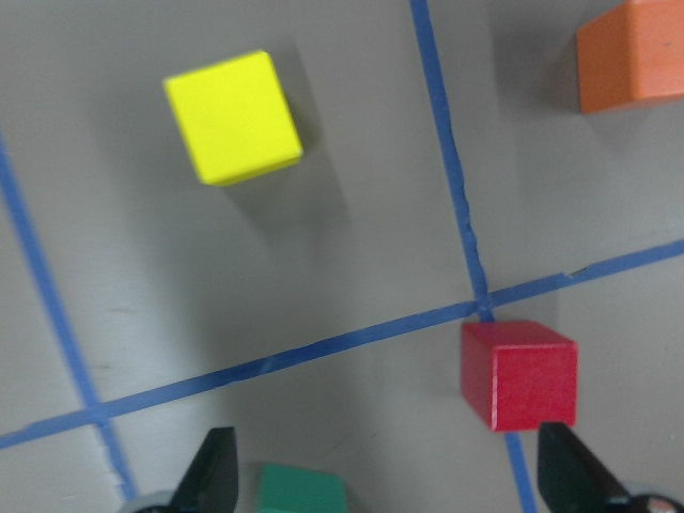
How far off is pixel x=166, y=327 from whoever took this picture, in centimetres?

28.7

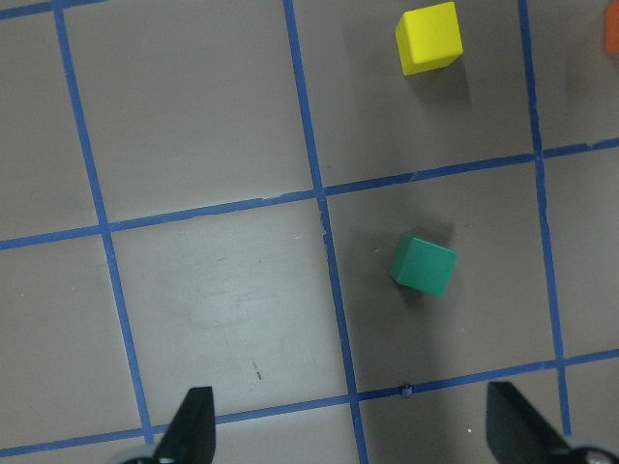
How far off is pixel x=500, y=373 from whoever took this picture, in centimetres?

51.2

